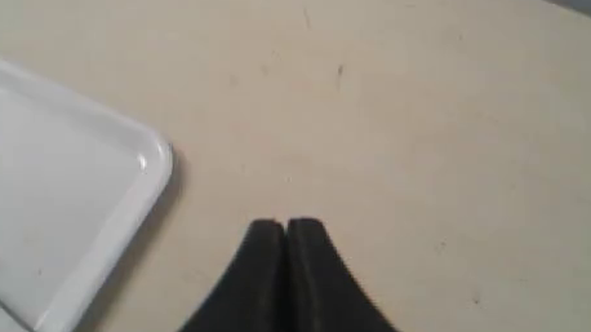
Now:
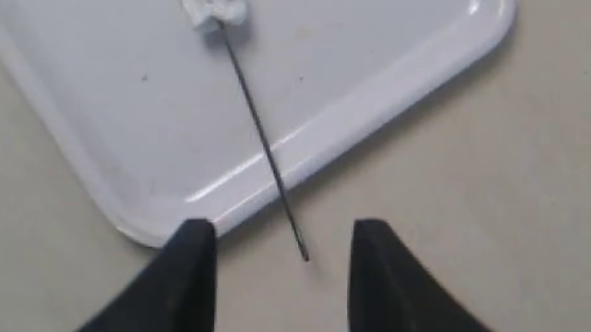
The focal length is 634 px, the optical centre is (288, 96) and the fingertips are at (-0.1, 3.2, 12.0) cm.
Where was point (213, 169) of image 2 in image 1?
out of view
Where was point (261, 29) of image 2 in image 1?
out of view
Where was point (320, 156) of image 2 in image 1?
[77, 312]
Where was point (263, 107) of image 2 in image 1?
[16, 304]
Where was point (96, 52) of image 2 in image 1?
out of view
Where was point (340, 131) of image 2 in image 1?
[82, 287]
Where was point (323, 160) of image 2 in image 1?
[80, 313]
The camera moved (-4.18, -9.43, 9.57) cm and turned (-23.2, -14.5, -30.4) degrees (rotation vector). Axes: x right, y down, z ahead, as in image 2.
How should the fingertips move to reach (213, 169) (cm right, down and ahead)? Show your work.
In image 1: out of view, so can't triangulate
Estimated depth: about 24.6 cm
Right of the camera = (x - centre x) * depth / focal length = (213 - 288) * 24.6 / 634 = -2.9 cm
Down from the camera = (y - centre y) * depth / focal length = (169 - 96) * 24.6 / 634 = 2.8 cm
Offset = (right, down, depth) - fingertips = (-2.9, 2.8, 24.6) - (-0.1, 3.2, 12.0) = (-2.8, -0.4, 12.6) cm
Between the fingers? no
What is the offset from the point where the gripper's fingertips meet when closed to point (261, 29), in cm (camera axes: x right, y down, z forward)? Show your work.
In image 1: out of view, so can't triangulate
Estimated depth: about 25.9 cm
Right of the camera = (x - centre x) * depth / focal length = (261 - 288) * 25.9 / 634 = -1.1 cm
Down from the camera = (y - centre y) * depth / focal length = (29 - 96) * 25.9 / 634 = -2.7 cm
Offset = (right, down, depth) - fingertips = (-1.1, -2.7, 25.9) - (-0.1, 3.2, 12.0) = (-1.0, -5.9, 13.9) cm
Between the fingers? no
